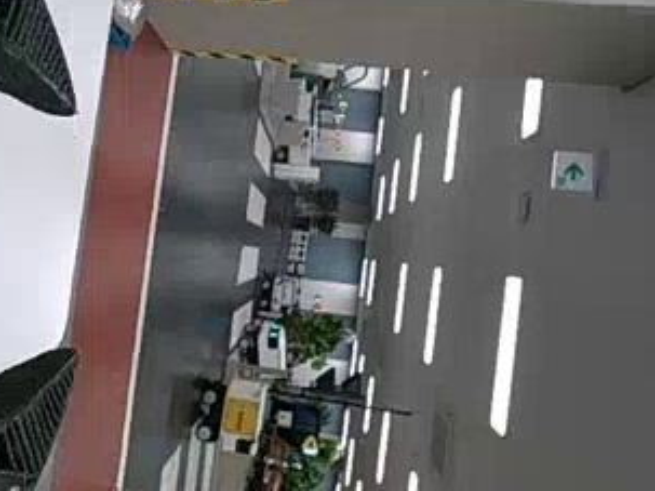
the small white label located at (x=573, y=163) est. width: 23 cm
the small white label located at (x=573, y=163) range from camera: 278 cm
